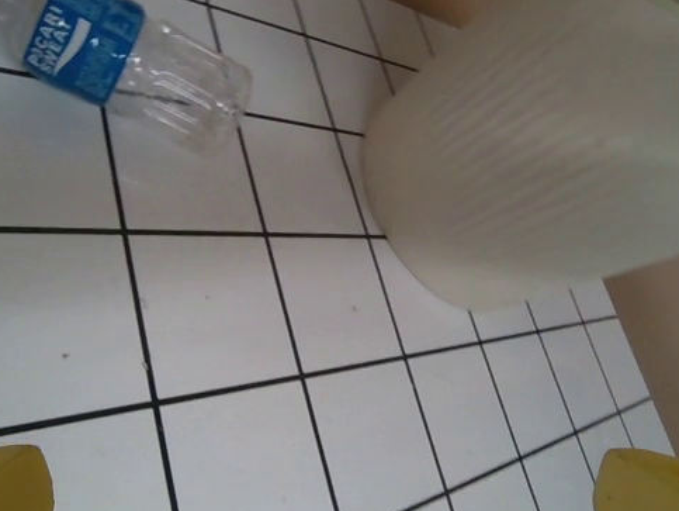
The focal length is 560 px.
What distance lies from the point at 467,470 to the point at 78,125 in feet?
1.173

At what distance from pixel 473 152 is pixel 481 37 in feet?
0.259

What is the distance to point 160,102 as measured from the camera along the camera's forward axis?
1.059ft

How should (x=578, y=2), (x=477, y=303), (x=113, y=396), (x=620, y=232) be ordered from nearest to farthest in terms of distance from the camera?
(x=113, y=396)
(x=578, y=2)
(x=620, y=232)
(x=477, y=303)

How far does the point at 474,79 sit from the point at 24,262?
302 mm

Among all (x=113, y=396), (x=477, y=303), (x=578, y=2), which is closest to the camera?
(x=113, y=396)

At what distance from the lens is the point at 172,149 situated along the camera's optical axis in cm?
36.2

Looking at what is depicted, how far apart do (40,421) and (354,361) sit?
0.205 meters

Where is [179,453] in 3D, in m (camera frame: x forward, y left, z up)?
(0.285, 0.084, -0.104)

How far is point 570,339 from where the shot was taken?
592 millimetres

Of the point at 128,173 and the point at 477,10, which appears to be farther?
the point at 477,10

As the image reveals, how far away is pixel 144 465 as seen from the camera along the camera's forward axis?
27.1 cm

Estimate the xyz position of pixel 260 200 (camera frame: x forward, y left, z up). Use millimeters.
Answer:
(393, 56, 38)

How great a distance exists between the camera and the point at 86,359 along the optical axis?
0.275 meters

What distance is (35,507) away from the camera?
0.287 ft

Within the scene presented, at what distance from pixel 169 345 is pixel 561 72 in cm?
27.8

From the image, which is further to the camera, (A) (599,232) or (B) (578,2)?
(A) (599,232)

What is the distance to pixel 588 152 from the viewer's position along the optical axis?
34.0cm

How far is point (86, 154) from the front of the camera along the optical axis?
0.321m

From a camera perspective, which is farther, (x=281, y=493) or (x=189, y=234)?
(x=189, y=234)

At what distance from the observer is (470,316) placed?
0.497 metres

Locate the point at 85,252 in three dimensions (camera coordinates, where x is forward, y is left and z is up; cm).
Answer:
(29.6, 13.9, 0.1)

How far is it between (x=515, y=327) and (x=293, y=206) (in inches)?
10.20
